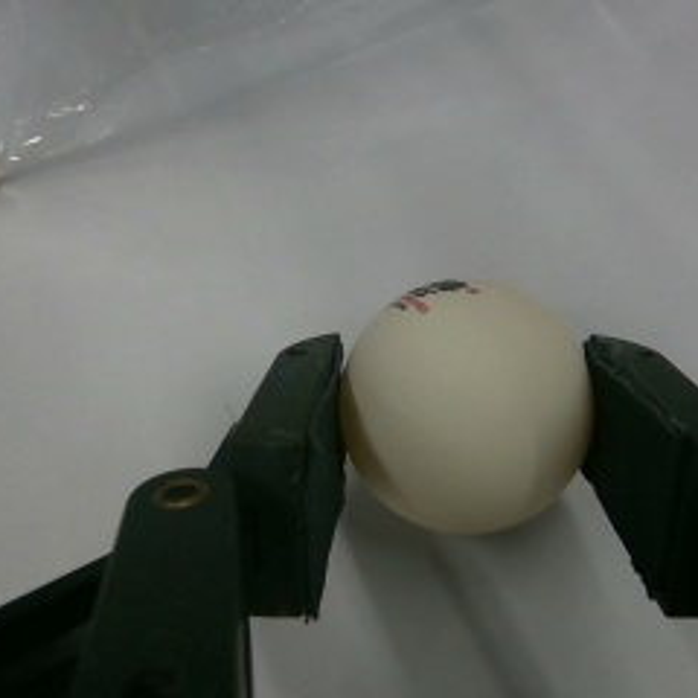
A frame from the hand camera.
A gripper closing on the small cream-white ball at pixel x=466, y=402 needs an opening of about 3.1 cm.
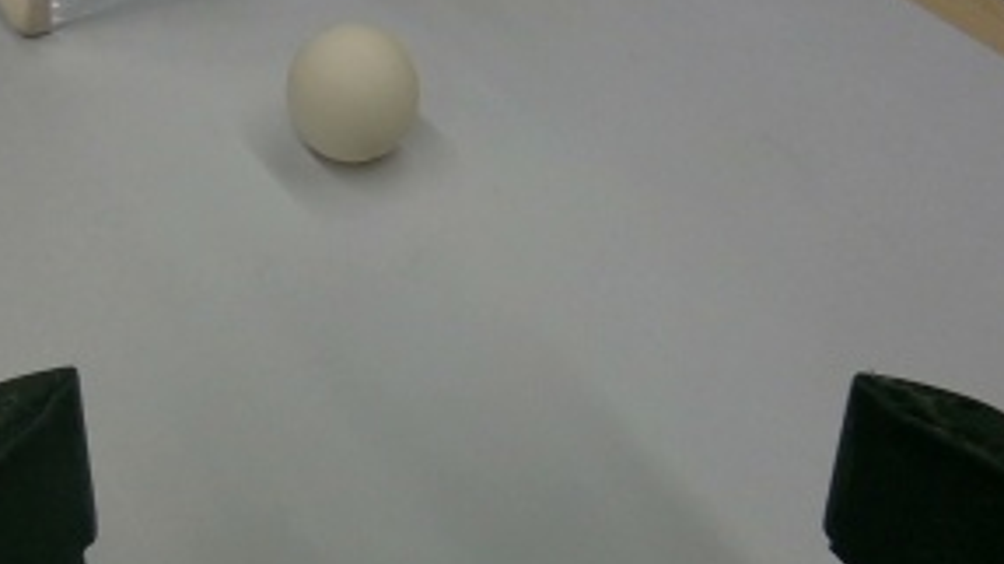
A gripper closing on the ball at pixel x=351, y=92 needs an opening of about 3.8 cm.
